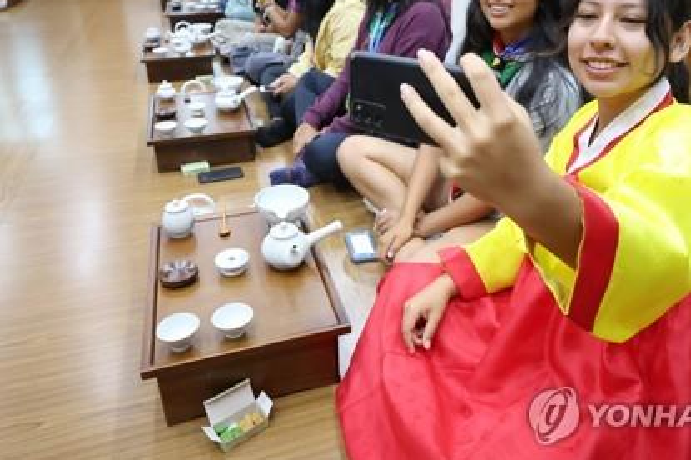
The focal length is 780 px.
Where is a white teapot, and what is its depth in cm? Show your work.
Location: (292, 244)
Opposite edges: (263, 255), (342, 225)
Span in pixels = sqrt((342 - 263)**2 + (255 - 225)**2) = 85 px
True span ~ 14.3 cm
Depth = focal length * true span / span in pixels = 780 * 14.3 / 85 = 131.2 cm
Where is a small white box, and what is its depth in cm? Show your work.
Location: (235, 412)
Opposite edges: (205, 434), (265, 392)
Span in pixels = sqrt((265 - 205)**2 + (434 - 392)**2) = 73 px
True span ~ 11.4 cm
Depth = focal length * true span / span in pixels = 780 * 11.4 / 73 = 121.8 cm
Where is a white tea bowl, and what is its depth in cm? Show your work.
Location: (282, 202)
Opposite edges: (255, 205), (308, 200)
Span in pixels = sqrt((308 - 255)**2 + (205 - 200)**2) = 53 px
True span ~ 10.2 cm
Depth = focal length * true span / span in pixels = 780 * 10.2 / 53 = 150.1 cm
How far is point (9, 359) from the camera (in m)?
1.375
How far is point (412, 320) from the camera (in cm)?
116.1
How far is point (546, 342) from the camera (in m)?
1.024
